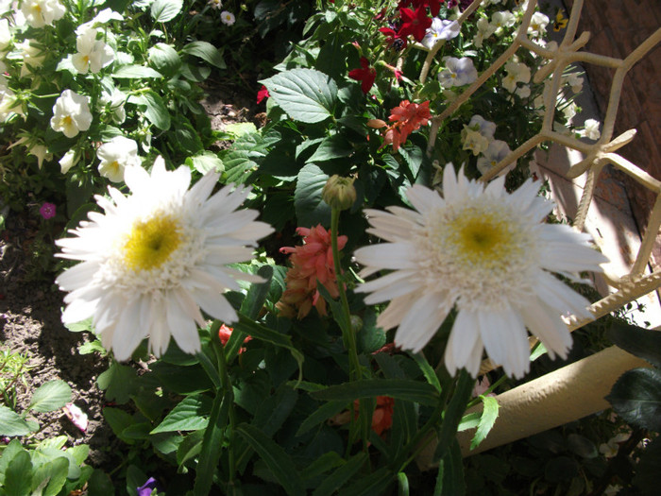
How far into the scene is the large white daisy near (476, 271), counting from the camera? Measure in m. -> approximately 0.29 meters
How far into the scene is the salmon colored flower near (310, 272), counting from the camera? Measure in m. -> approximately 0.42 meters
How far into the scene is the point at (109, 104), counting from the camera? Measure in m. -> approximately 0.55 meters
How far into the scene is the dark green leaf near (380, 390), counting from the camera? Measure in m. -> approximately 0.32 meters
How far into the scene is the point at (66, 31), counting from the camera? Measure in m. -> approximately 0.54 meters
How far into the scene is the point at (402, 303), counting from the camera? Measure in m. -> approximately 0.29 meters
